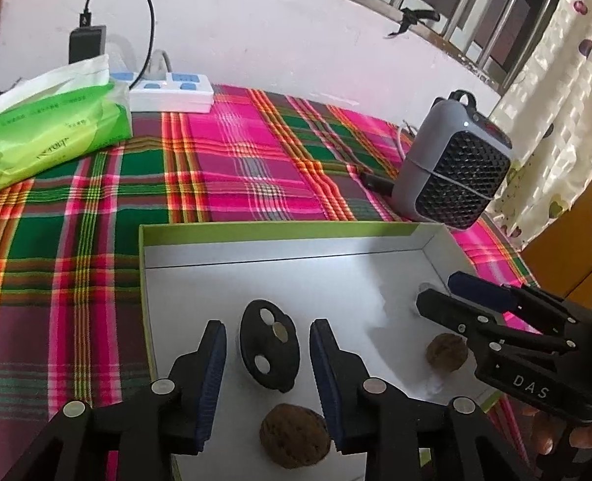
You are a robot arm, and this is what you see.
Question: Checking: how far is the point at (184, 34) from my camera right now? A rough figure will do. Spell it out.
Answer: Thirty-five centimetres

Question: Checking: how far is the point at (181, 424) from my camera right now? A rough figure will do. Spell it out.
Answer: Six centimetres

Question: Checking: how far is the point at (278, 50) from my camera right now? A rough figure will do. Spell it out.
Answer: Forty-one centimetres

